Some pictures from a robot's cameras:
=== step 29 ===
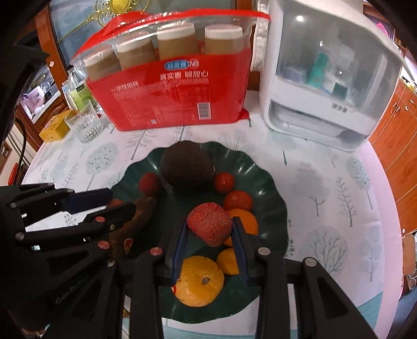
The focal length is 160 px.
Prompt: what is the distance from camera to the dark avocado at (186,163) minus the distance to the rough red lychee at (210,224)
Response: It's 3.3 inches deeper.

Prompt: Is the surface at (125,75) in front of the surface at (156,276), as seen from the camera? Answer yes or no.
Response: No

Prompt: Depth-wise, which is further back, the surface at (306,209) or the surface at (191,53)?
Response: The surface at (306,209) sits farther back.

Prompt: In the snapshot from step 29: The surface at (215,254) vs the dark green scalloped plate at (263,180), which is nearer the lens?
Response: It's the surface at (215,254).

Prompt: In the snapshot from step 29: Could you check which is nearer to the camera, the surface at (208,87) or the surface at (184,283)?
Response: The surface at (184,283) is in front.

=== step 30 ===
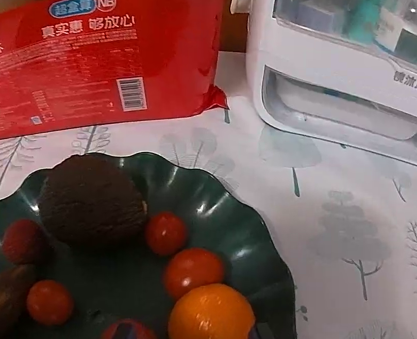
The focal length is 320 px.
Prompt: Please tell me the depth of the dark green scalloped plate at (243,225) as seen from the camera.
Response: Approximately 8.1 inches.

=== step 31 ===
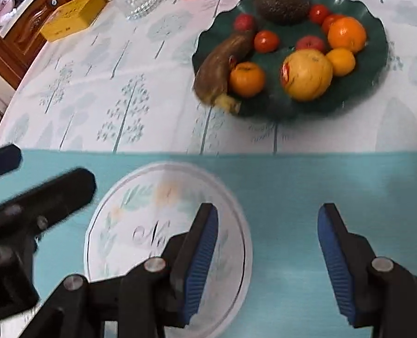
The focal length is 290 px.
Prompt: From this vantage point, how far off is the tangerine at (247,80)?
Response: The depth is 11.3 inches.

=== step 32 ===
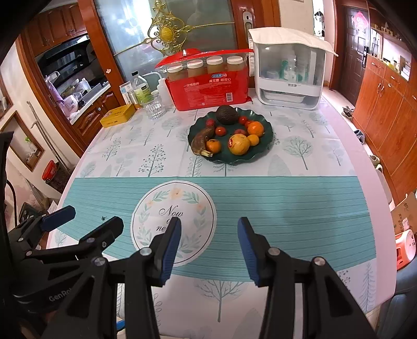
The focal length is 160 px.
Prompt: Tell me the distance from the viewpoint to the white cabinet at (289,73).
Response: I'd say 15.9 inches.

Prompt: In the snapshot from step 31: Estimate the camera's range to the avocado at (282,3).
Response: Around 12.1 inches.

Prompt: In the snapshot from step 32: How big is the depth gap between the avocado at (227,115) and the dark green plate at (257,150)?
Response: by 2.6 inches

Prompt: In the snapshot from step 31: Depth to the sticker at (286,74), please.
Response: I'd say 10.1 inches.

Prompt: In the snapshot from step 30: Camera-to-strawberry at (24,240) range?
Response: I'd say 7.1 inches.

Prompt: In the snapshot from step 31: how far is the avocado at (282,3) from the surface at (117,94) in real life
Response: It comes to 10.7 inches.

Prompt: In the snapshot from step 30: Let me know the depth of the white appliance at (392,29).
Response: Approximately 8.2 inches.

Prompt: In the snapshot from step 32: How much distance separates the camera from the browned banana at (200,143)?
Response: About 14.9 inches.

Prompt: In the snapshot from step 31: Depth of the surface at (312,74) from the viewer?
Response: The depth is 9.5 inches.

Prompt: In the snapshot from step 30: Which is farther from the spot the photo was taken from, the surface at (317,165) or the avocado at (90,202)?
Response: The surface at (317,165) is more distant.

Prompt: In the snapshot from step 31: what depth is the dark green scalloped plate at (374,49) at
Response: Somewhere near 10.3 inches.

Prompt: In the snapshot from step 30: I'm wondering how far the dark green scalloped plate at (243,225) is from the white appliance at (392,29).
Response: Approximately 8.0 inches.

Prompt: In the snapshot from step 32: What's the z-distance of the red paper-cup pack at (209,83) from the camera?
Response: It's 18.9 inches away.

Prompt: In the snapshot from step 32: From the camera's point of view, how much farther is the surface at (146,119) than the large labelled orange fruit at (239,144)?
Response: It's 10.1 inches deeper.

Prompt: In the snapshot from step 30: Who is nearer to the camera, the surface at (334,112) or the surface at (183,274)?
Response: That's the surface at (183,274).

